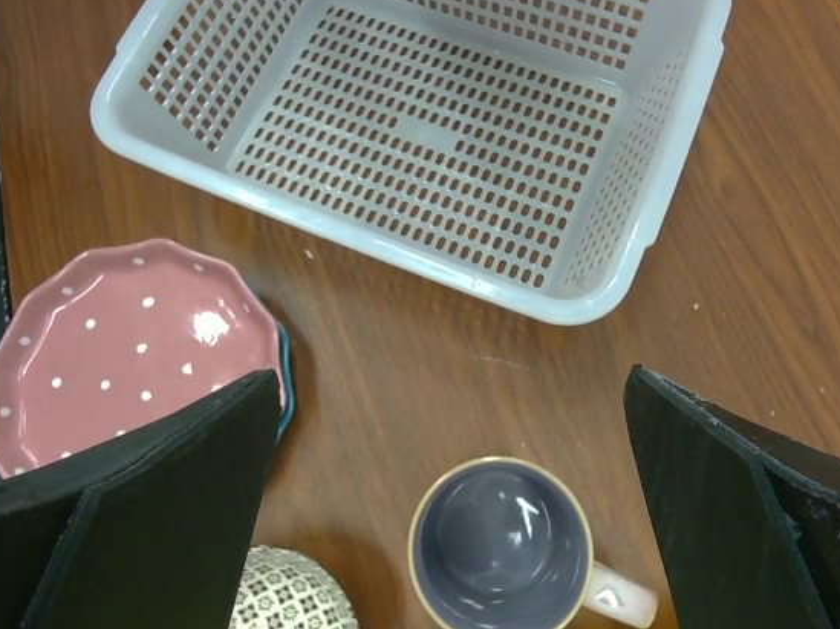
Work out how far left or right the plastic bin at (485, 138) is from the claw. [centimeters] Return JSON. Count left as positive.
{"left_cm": -2.4}
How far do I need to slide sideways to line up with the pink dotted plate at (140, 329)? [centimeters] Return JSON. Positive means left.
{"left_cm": 21.4}
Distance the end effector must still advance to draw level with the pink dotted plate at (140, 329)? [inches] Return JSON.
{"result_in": 6.6}
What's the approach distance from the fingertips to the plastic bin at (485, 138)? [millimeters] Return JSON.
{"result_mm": 315}
